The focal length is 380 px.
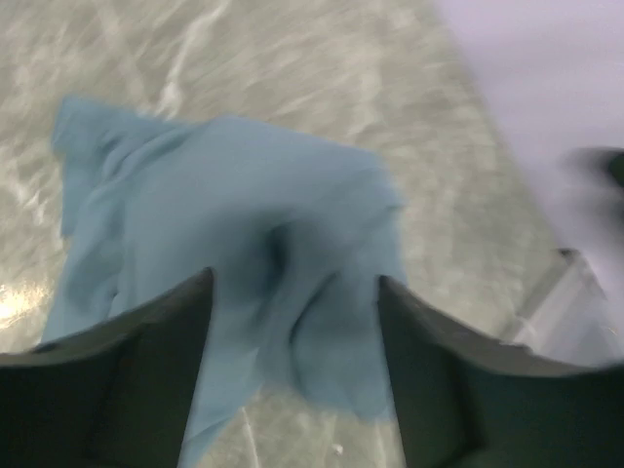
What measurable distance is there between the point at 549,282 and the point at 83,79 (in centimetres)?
60.7

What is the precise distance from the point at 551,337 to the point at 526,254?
120mm

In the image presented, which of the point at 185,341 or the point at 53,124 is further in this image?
the point at 53,124

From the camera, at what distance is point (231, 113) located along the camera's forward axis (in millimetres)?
354

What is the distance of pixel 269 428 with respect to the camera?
33.8 cm

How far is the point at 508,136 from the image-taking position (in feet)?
1.78

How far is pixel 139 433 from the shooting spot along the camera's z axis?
0.280ft

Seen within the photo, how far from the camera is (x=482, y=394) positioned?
0.187ft

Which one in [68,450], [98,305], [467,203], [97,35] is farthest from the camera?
[467,203]

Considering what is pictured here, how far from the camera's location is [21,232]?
0.895ft

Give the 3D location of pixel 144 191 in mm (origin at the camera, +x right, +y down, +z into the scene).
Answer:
(-126, -34, 289)

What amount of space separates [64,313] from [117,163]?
0.12 meters

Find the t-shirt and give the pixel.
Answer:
(224,185)

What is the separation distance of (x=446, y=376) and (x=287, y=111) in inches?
13.66

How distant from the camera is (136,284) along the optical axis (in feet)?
0.88

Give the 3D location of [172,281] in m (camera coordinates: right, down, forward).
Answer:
(-0.097, 0.031, 0.267)

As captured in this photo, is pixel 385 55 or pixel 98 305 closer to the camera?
pixel 98 305

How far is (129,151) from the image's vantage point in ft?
1.00
